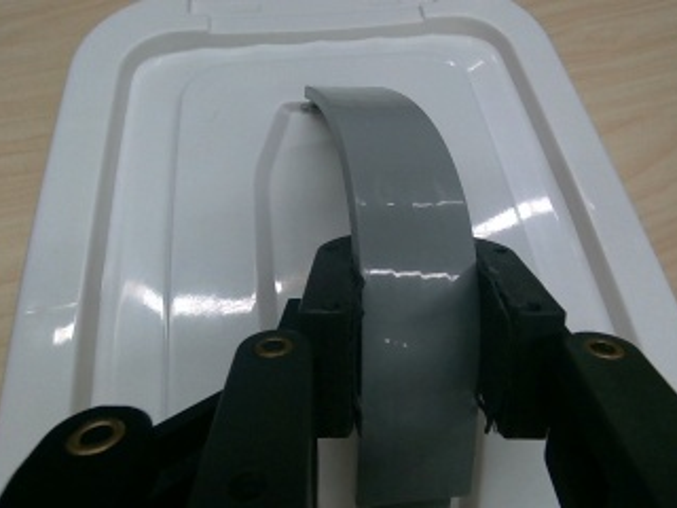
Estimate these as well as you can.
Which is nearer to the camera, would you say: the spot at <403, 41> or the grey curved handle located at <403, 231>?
the grey curved handle located at <403, 231>
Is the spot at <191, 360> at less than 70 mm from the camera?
nope
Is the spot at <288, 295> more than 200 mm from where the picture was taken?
nope
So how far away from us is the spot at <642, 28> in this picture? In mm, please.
217 mm
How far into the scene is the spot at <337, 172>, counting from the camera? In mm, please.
178 mm
